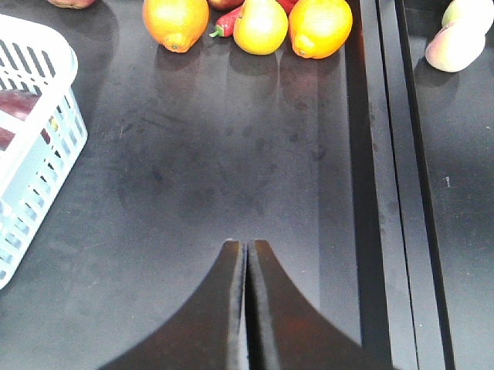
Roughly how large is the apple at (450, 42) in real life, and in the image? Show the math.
Actual span: about 6.8 cm
Edge pixels: (438, 32), (471, 61)
Span in the image = sqrt((471 - 438)^2 + (61 - 32)^2) = 44 px
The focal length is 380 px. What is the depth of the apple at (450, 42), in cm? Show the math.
Depth = focal length * actual span / span in the image = 380 * 6.8 / 44 = 58.7 cm
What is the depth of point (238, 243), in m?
0.111
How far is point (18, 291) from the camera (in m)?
0.405
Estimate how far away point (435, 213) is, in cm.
48.8
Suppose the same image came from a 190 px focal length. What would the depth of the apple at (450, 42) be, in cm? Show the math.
Depth = focal length * actual span / span in the image = 190 * 6.8 / 44 = 29.4 cm
